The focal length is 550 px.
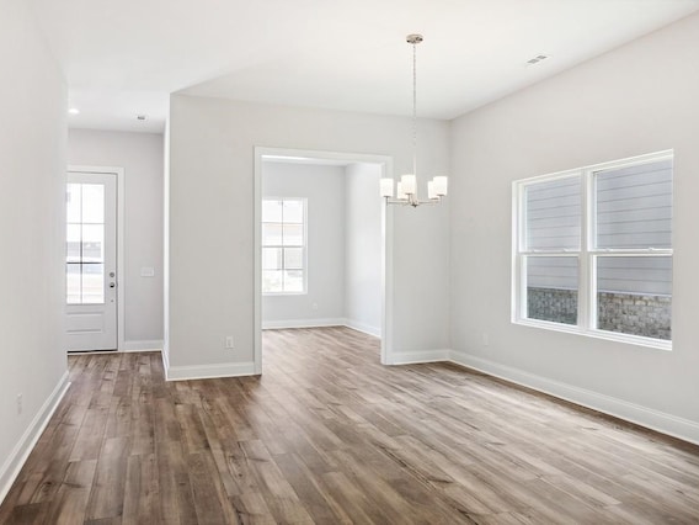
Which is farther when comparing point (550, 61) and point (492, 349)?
point (492, 349)

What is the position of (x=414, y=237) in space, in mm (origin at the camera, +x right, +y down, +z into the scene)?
(779, -305, 6625)

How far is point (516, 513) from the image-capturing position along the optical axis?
2709 mm

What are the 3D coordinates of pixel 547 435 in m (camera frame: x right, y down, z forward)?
(1.41, 1.23, 3.93)

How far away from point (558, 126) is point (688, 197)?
151cm

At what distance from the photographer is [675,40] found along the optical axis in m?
4.01

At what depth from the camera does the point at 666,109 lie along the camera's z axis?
4066mm

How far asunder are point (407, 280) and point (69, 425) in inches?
154

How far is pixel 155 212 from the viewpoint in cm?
748

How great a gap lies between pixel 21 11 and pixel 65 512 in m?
2.96

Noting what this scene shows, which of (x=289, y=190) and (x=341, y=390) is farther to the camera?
(x=289, y=190)

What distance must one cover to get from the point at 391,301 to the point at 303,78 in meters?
2.76

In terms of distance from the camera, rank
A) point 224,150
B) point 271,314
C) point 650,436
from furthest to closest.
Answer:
1. point 271,314
2. point 224,150
3. point 650,436

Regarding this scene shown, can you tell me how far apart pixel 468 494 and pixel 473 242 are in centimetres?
382

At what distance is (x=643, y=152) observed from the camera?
13.9ft

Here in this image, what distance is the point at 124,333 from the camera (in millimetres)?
7327

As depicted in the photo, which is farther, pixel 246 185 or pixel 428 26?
pixel 246 185

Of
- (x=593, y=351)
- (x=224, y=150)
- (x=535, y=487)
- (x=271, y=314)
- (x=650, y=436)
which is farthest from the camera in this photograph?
(x=271, y=314)

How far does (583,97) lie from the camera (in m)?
4.79

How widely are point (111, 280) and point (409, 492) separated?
5624mm

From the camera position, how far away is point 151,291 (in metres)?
7.47

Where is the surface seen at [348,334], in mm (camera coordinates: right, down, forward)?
(-13, 1175, 8916)

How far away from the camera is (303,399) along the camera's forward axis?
4867mm
